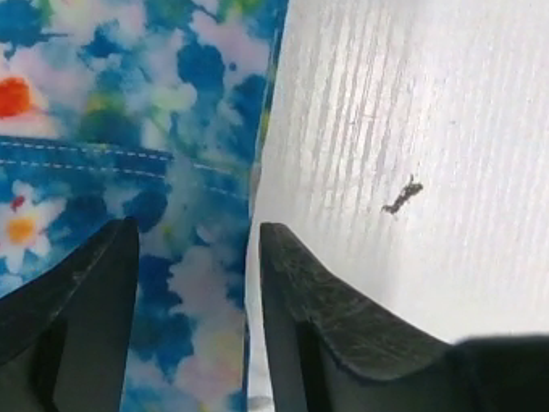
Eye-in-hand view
Question: Compare the depth of point x=322, y=411 and point x=515, y=141. Which is farther?
Answer: point x=515, y=141

Question: Estimate the distance from the camera to point x=73, y=107. Use metres. Number only.
Answer: 0.146

Question: Point x=538, y=149 or point x=301, y=270, farther from camera?
Answer: point x=538, y=149

Question: Work out how far point x=435, y=243 is from the camera's viewpoint. Use metres. Number only.
Answer: 0.183

Question: the depth at point x=50, y=91, in metres? Number only.
Answer: 0.144

Question: Judging from the image, how far is point x=73, y=107 from point x=50, y=91, in metres? Number only.
Answer: 0.006

Question: How far is it from point x=322, y=411 over to point x=435, y=243, in metres? Number only.
Answer: 0.125

Question: How far do you reckon point x=538, y=149 is from point x=301, y=270, in metres? Number only.
Answer: 0.098

